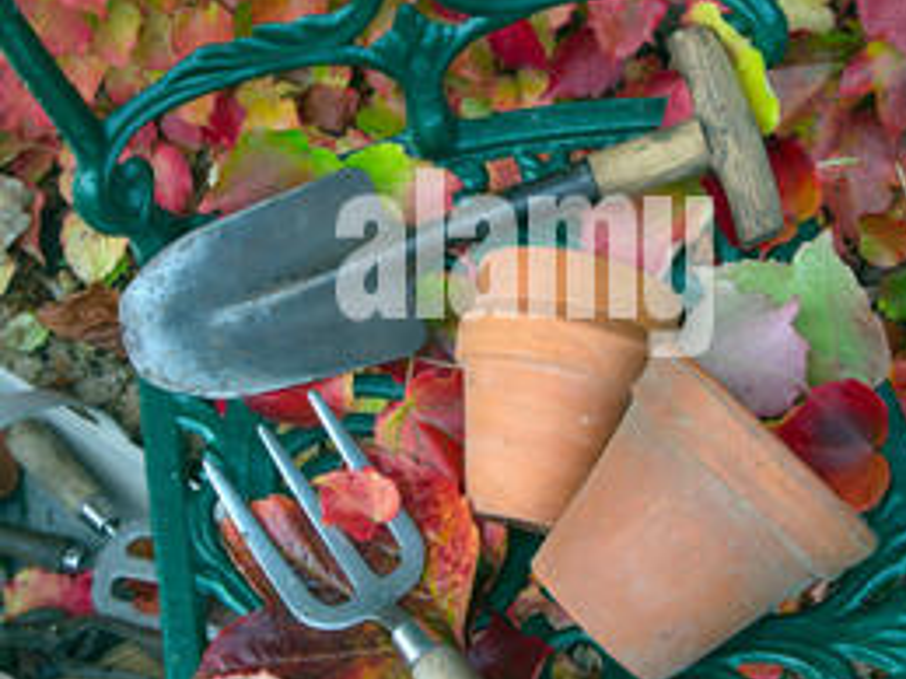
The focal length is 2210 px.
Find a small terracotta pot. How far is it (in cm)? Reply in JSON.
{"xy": [690, 526], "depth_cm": 96.7}
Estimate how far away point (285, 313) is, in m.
1.145
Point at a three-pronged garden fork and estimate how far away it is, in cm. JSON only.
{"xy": [411, 638], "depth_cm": 101.2}
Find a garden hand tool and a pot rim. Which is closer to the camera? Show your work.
Garden hand tool: pixel (306, 267), depth ≈ 116.1 cm
Pot rim: pixel (760, 449), depth ≈ 94.6 cm
Depths: 94.6 < 116.1
Closer: pot rim
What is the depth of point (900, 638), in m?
1.040
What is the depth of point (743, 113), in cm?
110.7
